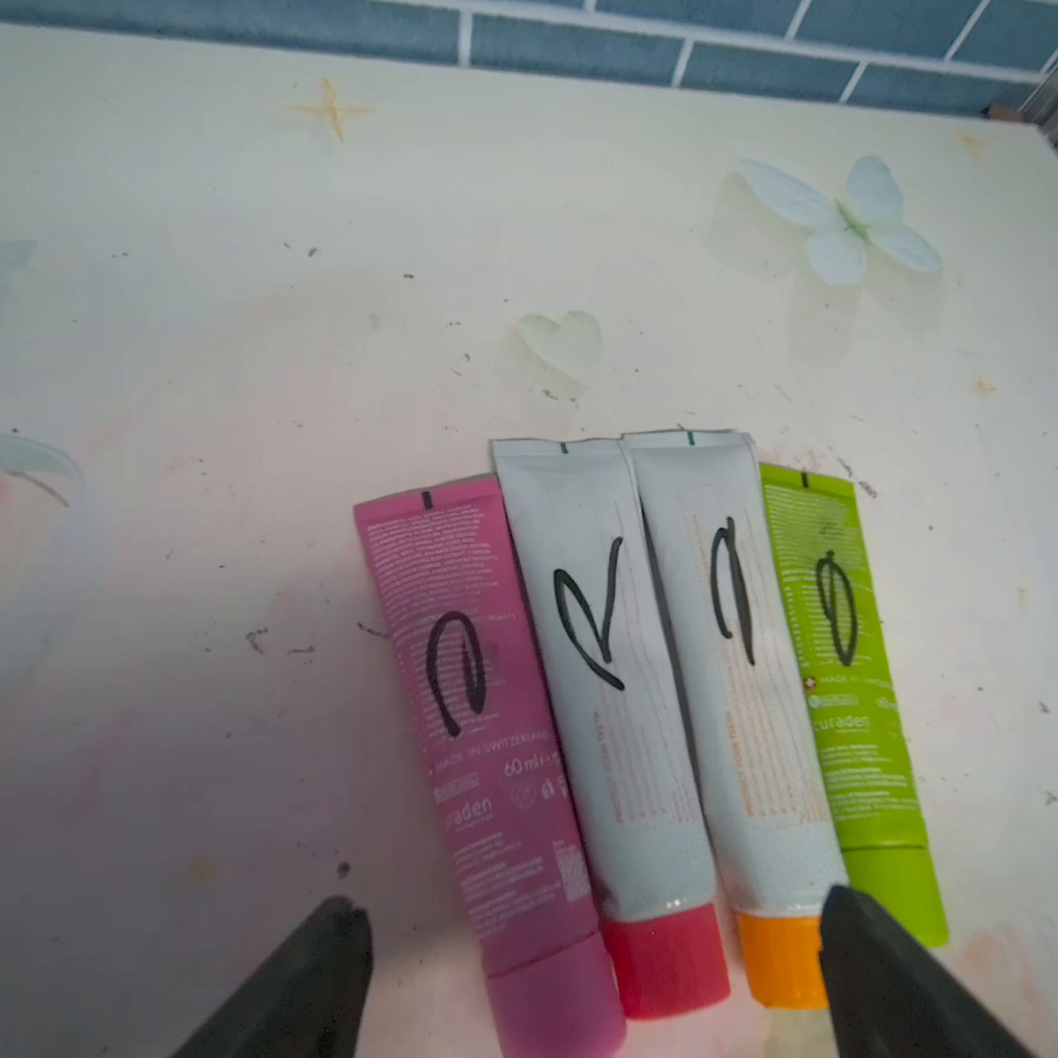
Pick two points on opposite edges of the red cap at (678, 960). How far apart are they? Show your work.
Physical span: about 2.5 cm
Edge pixels: (616, 973), (723, 951)
Apparent span = sqrt((723 - 616)^2 + (973 - 951)^2) = 109 px
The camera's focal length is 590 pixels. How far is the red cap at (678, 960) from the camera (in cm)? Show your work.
Depth = focal length * physical span / apparent span = 590 * 2.5 / 109 = 13.5 cm
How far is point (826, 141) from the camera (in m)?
0.337
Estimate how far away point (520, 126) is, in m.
0.274
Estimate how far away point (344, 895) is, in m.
0.147
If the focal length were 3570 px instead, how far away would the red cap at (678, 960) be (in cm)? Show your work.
Depth = focal length * physical span / apparent span = 3570 * 2.5 / 109 = 81.9 cm
